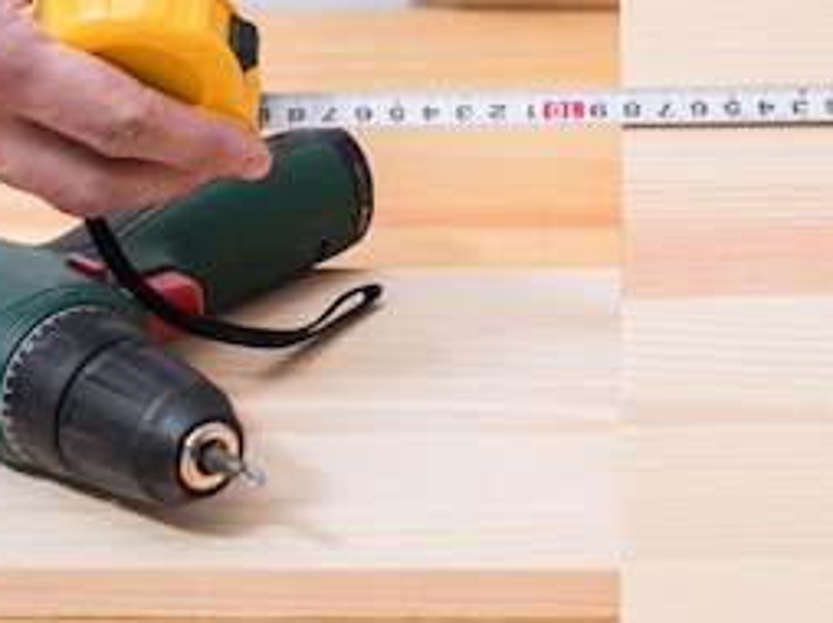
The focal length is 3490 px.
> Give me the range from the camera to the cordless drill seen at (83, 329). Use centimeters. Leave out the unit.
98
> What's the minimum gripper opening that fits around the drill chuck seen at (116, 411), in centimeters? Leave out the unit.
4
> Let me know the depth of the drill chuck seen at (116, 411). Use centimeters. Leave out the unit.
95
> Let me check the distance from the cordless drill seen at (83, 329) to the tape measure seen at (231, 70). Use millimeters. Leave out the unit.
84
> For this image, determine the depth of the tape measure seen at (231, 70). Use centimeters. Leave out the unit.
98
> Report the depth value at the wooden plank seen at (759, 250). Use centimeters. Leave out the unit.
100
